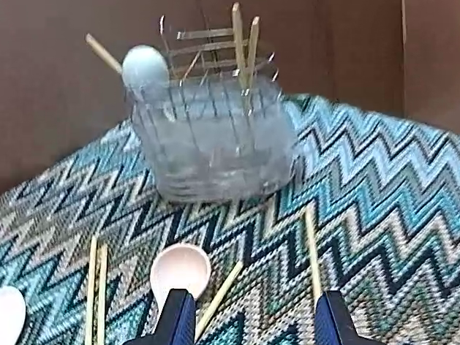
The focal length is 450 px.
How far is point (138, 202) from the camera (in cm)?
46.3
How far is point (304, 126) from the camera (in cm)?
53.6
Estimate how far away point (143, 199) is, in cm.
46.7
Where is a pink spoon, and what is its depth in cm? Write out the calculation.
Pixel: (181, 267)
Endpoints: (149, 284), (211, 262)
Apparent size = √((211 - 149)² + (284 - 262)²) = 66 px
Actual size ≈ 5.3 cm
Depth = focal length · actual size / apparent size = 450 · 5.3 / 66 = 36.1 cm
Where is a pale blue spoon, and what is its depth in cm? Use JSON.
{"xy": [146, 70], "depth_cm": 36.7}
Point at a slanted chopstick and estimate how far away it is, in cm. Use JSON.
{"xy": [221, 291], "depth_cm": 34.1}
